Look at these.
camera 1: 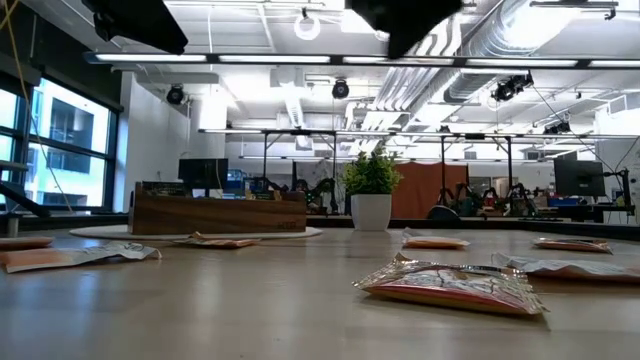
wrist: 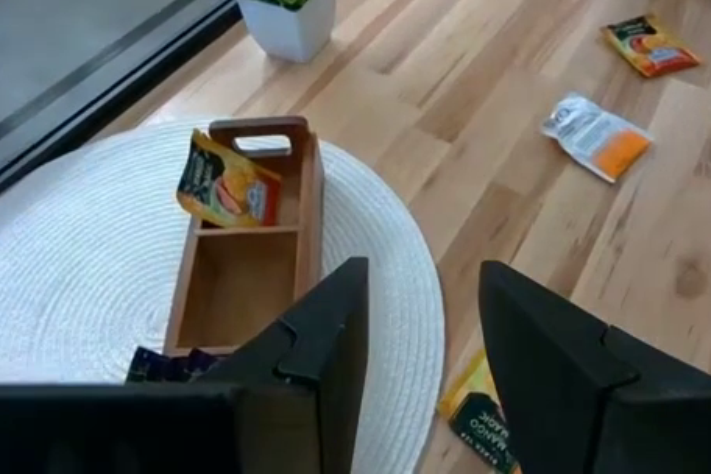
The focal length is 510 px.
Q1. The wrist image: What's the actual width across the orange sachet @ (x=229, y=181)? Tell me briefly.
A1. Somewhere near 75mm.

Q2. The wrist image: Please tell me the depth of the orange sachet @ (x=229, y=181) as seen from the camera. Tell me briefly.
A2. 355mm from the camera.

